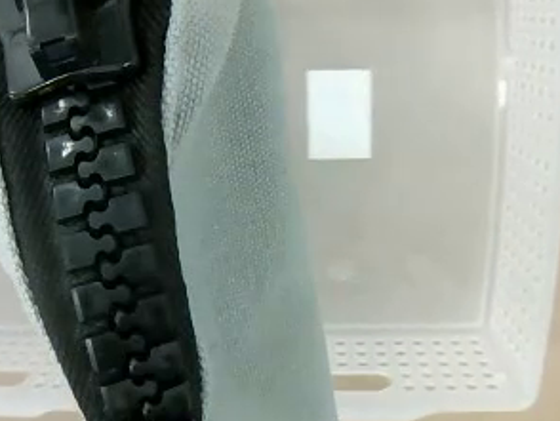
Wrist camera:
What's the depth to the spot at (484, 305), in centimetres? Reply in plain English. About 42 cm from the camera.
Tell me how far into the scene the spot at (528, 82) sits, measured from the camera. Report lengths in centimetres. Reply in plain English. Roughly 35 cm.
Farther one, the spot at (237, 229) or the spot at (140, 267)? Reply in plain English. The spot at (237, 229) is more distant.
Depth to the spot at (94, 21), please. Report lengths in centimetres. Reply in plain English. Roughly 10 cm from the viewpoint.
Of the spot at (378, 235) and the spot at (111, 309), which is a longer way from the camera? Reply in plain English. The spot at (378, 235) is the more distant one.
